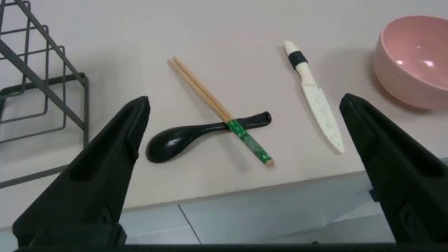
Input: Tell me how wide the knife at pixel column 316, row 103 is. (in inches)
Output: Around 1.2 in
Input: What's the straight distance from the spoon at pixel column 176, row 141 over to the knife at pixel column 316, row 103 in inches?
Output: Around 7.7 in
